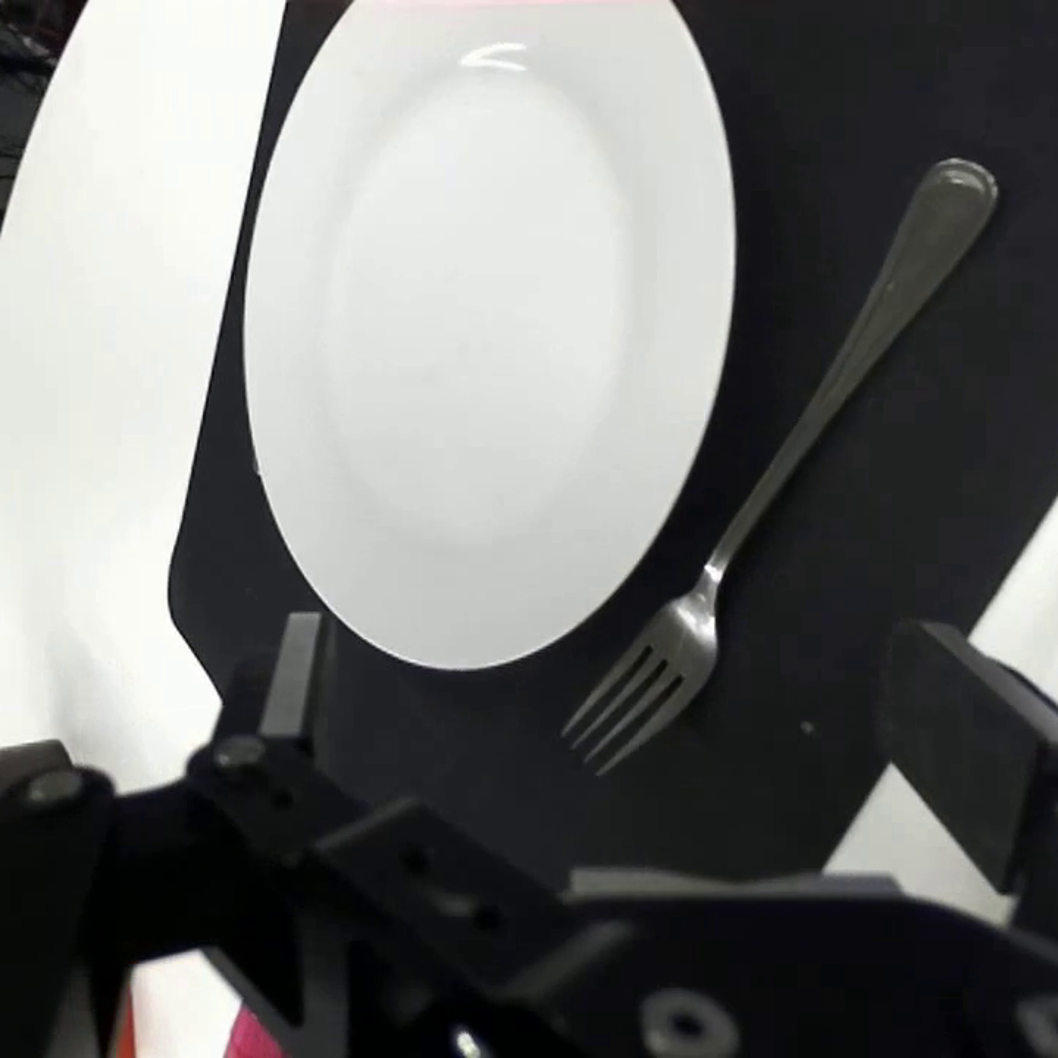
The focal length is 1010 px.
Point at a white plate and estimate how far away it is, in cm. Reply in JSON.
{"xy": [490, 288], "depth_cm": 33.9}
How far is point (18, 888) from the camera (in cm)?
9.2
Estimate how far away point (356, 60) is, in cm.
36.7
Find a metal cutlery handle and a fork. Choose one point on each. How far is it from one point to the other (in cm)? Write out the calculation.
Metal cutlery handle: at (954, 200), depth ≈ 22.5 cm
Fork: at (653, 681), depth ≈ 29.8 cm
Gap across the image ≈ 12.9 cm
Depth gap = 29.8 − 22.5 = 7.3 cm
Total distance = √(gap across the image² + depth gap²) = √(12.9² + 7.3²) = 14.8 cm
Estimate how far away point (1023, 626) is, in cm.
22.2
